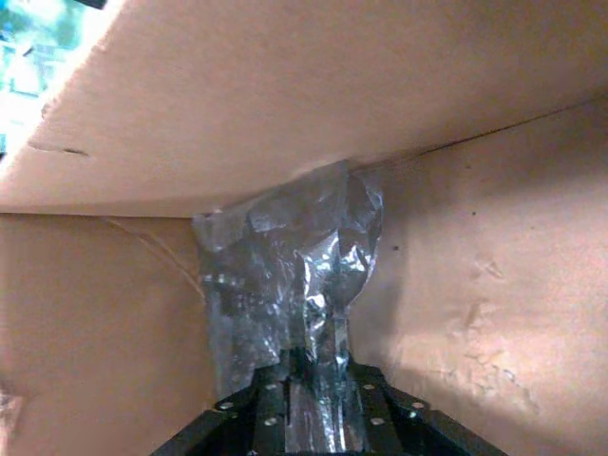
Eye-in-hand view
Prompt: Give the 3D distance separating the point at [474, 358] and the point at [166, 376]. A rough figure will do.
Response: 21 cm

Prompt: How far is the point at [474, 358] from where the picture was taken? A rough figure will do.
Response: 18 cm

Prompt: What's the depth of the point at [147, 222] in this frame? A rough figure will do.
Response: 27 cm

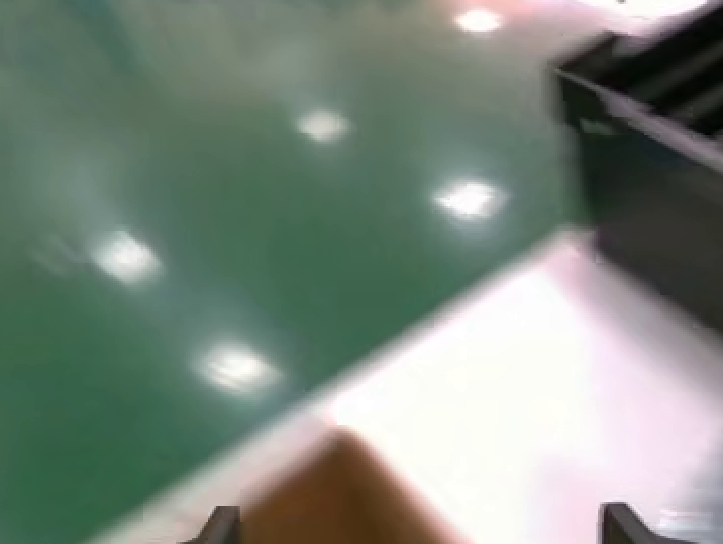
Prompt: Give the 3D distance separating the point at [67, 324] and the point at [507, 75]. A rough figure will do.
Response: 152 cm

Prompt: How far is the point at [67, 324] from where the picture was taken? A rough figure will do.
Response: 223 cm

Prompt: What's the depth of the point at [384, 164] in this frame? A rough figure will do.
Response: 235 cm

